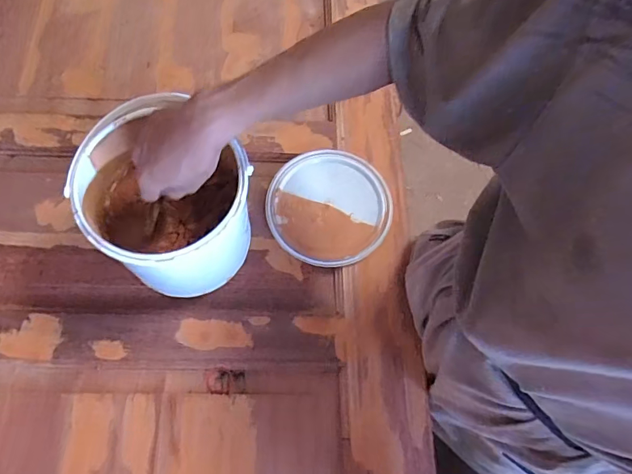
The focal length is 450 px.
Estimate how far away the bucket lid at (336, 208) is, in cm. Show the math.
Endpoints: (265, 208), (392, 208)
Physical span ≈ 18.4 cm
Span in pixels = 392 - 265 = 127 px
Depth = focal length · physical span / span in pixels = 450 · 18.4 / 127 = 65.2 cm
